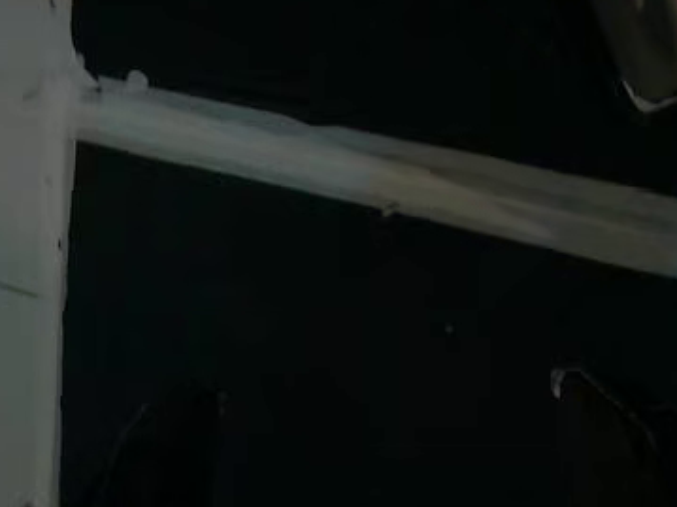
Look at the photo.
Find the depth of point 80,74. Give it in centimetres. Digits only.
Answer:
57.3
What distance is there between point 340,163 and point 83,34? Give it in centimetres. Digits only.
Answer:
20.8
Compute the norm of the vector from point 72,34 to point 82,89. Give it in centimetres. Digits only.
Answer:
4.1
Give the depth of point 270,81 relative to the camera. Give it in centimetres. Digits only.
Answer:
53.2
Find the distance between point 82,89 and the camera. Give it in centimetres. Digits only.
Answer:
57.6
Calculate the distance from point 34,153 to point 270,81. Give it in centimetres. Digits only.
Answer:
21.4
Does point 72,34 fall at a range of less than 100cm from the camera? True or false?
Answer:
True
